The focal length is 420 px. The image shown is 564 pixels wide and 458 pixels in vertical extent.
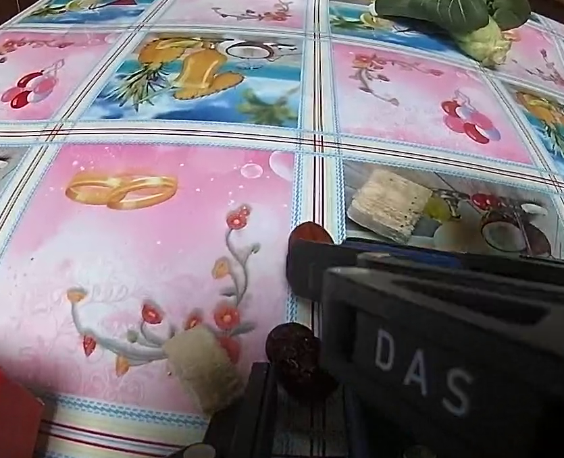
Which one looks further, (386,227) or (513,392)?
(386,227)

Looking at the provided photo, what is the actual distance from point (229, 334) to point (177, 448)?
0.143 feet

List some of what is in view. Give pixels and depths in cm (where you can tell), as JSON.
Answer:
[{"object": "red box", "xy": [3, 420], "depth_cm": 7.9}, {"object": "fruit-print tablecloth", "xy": [152, 285], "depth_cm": 14.9}, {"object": "red date", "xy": [314, 231]}, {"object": "dark wrinkled date", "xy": [300, 363], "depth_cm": 11.8}, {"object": "leafy green vegetable", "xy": [456, 2], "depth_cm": 30.4}]

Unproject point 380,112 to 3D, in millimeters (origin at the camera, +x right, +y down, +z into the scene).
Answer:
(58, -71, 239)

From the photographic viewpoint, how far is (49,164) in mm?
188

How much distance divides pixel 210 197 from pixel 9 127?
0.145 meters

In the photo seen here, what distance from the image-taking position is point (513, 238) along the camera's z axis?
180 millimetres

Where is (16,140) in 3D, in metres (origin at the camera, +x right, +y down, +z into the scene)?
(-0.152, -0.054, 0.201)

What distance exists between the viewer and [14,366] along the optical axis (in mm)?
120

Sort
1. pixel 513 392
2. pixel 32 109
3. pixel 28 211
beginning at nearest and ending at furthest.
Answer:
1. pixel 513 392
2. pixel 28 211
3. pixel 32 109

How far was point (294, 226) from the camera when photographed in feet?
0.567

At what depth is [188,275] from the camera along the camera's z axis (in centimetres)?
15.3

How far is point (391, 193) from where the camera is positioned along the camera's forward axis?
0.158 m

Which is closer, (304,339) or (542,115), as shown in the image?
(304,339)

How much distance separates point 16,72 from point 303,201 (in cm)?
24.2

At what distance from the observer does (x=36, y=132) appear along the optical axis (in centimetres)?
20.5

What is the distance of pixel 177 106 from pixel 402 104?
136 millimetres

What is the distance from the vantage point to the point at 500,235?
0.180m
